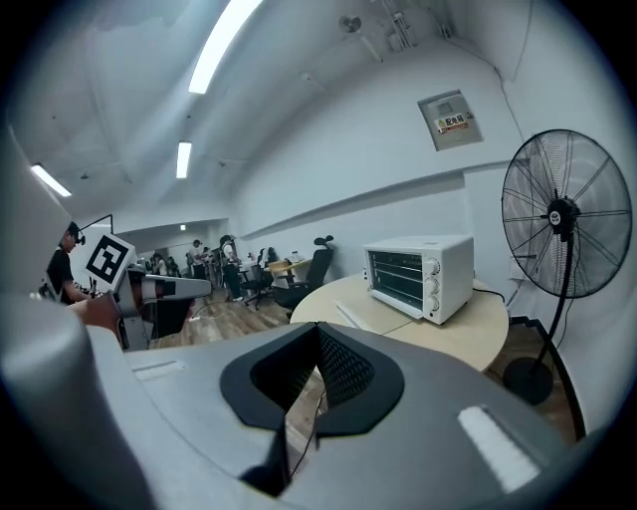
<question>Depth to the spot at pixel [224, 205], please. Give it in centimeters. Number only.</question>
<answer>372.4</answer>
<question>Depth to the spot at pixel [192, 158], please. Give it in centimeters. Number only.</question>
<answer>210.9</answer>
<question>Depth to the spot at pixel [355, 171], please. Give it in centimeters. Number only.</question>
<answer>149.4</answer>
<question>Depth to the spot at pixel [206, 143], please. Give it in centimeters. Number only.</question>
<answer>191.7</answer>
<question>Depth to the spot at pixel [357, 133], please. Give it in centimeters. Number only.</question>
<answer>136.1</answer>
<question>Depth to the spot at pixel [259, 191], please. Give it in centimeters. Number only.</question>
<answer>279.6</answer>
